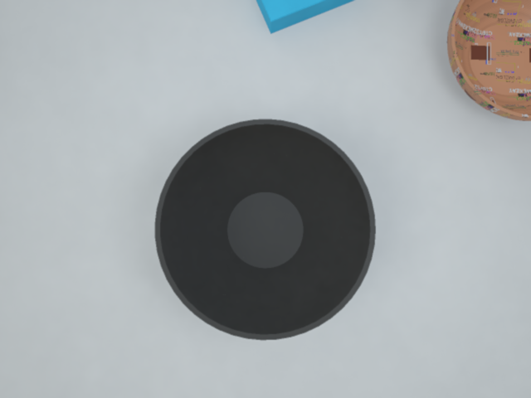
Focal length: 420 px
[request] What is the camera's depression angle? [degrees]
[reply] 84 degrees
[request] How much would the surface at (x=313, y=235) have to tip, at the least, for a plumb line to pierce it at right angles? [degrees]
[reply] 48 degrees
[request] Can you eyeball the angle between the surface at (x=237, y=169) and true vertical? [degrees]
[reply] 35 degrees
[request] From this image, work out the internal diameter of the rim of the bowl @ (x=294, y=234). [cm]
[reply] 16.7 cm
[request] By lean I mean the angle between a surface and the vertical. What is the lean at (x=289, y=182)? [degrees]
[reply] 39 degrees
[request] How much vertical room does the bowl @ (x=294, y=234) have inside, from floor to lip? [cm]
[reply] 8.2 cm
